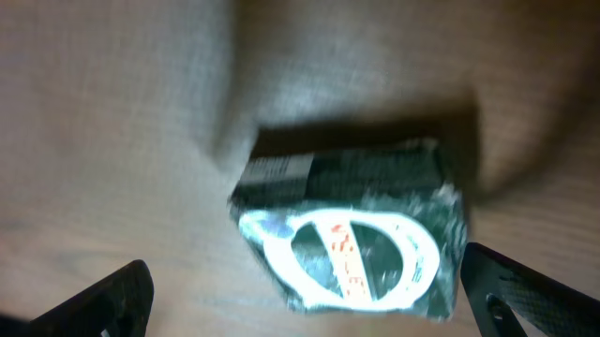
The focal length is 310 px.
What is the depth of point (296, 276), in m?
0.098
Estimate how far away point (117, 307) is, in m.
0.075
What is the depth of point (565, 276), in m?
0.116
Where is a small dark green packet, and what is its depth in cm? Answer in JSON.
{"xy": [366, 188], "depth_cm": 8.0}
